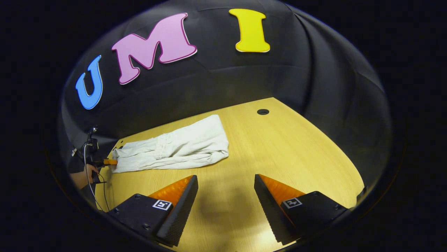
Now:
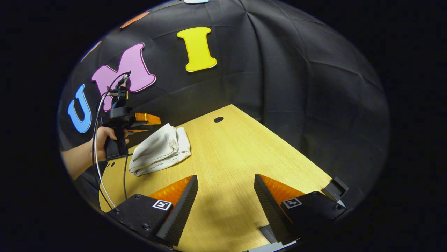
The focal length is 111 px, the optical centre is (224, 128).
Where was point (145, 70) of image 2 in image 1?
[184, 40]
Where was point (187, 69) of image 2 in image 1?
[237, 48]
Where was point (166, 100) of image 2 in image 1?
[203, 79]
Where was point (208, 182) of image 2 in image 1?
hidden
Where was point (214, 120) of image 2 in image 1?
[258, 112]
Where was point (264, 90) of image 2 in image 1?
[310, 89]
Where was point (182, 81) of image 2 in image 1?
[228, 60]
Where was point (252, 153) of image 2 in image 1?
[310, 158]
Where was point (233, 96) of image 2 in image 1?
[276, 89]
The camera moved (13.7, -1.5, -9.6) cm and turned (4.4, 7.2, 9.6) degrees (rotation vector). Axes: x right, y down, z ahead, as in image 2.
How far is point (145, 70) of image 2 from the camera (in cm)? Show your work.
Same point in image 1: (184, 40)
Lens distortion: too large to triangulate
Depth ≈ 37.8 cm
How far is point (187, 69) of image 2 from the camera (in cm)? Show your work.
Same point in image 1: (237, 48)
Lens distortion: too large to triangulate
Depth ≈ 48.7 cm
